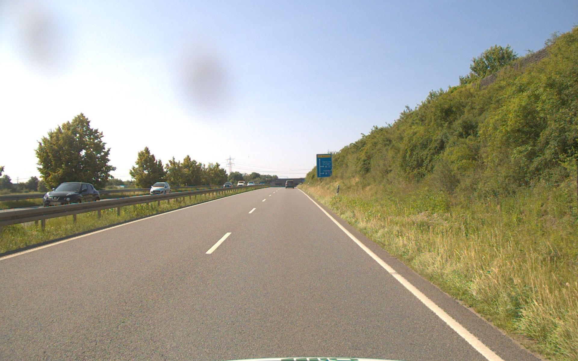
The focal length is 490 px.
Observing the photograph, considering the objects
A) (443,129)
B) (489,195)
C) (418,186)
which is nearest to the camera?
(489,195)

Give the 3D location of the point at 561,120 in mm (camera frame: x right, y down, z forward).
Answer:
(6933, -1408, 12590)

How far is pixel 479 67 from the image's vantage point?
4229 centimetres

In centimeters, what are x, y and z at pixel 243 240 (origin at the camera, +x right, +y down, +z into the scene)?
(-127, 150, 1224)

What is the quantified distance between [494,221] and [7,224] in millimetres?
12427

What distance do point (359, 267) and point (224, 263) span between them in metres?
2.44

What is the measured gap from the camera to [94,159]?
154 feet

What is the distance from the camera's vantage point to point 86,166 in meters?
47.6

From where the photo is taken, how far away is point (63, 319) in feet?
17.4

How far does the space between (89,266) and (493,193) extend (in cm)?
1229

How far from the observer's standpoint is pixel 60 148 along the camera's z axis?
46754 mm

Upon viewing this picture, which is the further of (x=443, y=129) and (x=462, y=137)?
(x=443, y=129)

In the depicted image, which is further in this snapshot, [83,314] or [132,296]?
[132,296]

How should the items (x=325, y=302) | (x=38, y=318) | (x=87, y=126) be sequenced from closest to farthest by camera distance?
(x=38, y=318) → (x=325, y=302) → (x=87, y=126)

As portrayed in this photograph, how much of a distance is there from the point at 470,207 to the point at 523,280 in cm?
1050

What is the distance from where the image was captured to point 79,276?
7688 mm

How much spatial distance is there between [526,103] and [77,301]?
12.8m

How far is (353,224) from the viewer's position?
54.5ft

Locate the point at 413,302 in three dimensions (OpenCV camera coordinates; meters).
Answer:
(1.51, 1.51, 6.16)

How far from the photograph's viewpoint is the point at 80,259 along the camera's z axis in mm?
9218

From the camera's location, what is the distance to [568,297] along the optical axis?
5.32 meters

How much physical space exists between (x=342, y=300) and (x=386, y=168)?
29.9m
